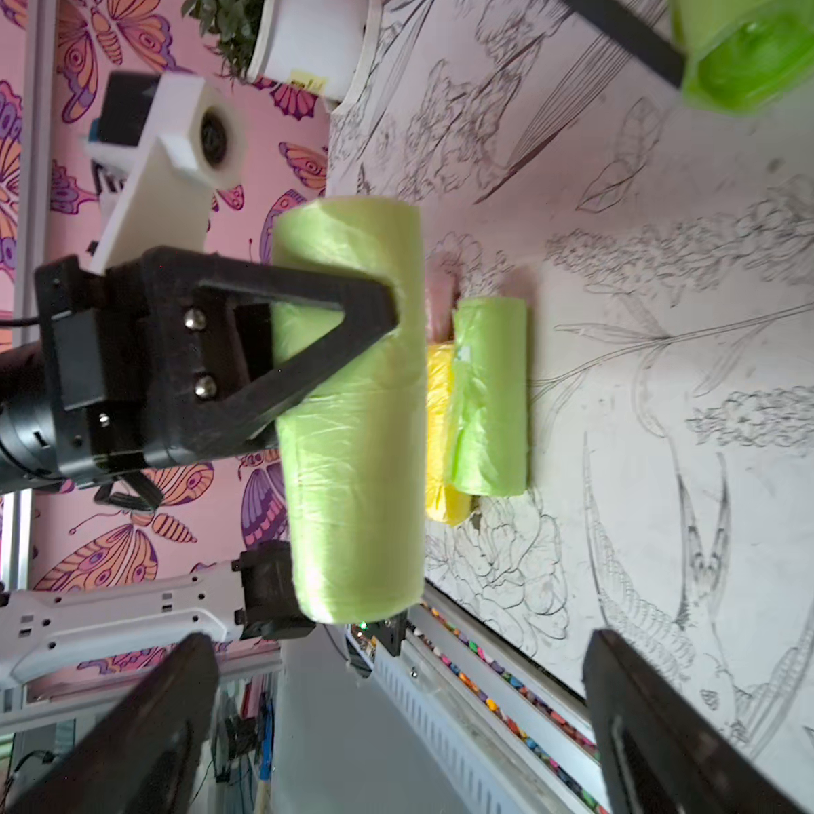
Would the gripper be moving toward the lime green roll at (352, 436) if it traveled left? (yes/no)
=> Yes
If the gripper wants to steer clear of the yellow roll at (447, 501), which way should it move laterally?
=> Left
What depth direction, closer to the camera or farther from it, takes the yellow roll at (447, 501) to the lime green roll at (352, 436)?
=> Closer
Gripper should close in on the lime green roll at (352, 436). Down or up in the image?
=> Up
